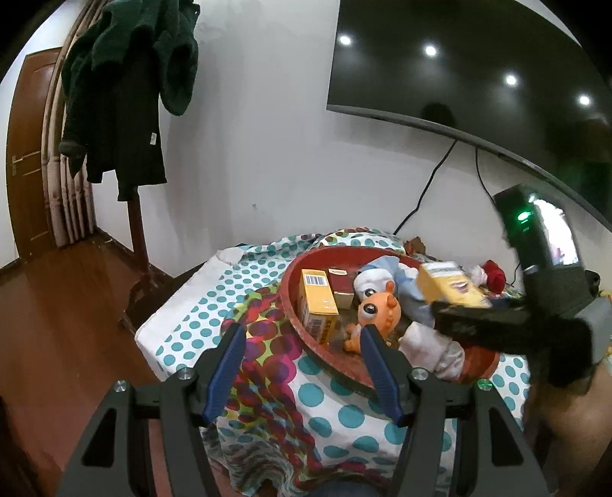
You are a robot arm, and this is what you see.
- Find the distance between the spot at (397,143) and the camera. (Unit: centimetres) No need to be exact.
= 49
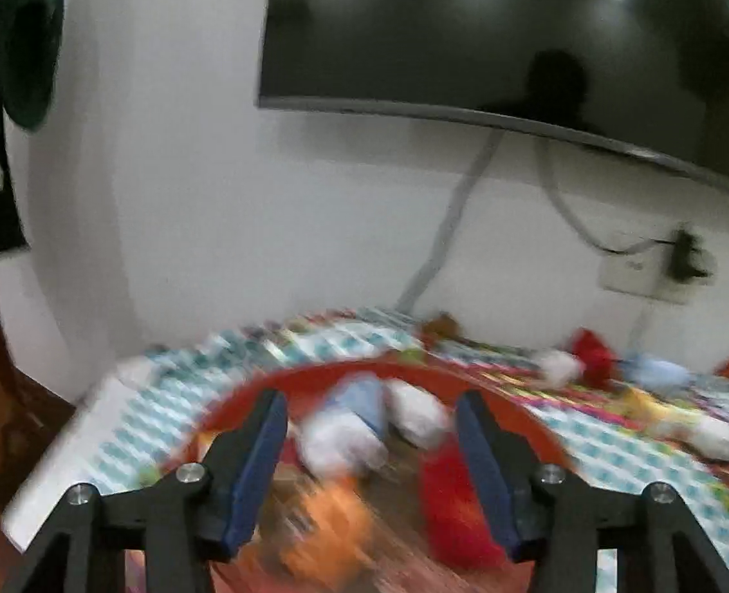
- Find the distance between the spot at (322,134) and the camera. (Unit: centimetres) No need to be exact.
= 53
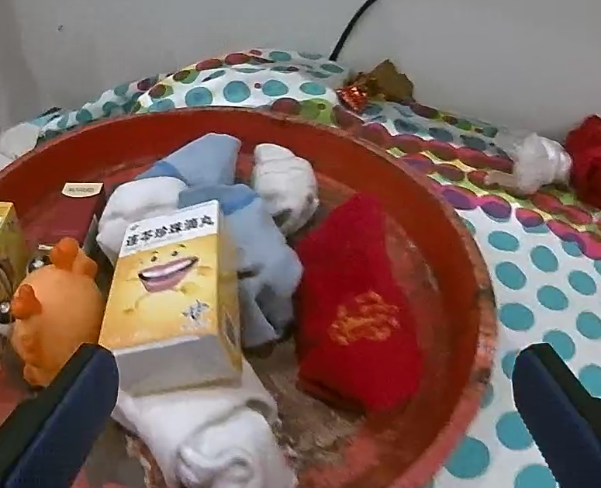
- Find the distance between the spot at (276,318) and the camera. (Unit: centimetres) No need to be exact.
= 24
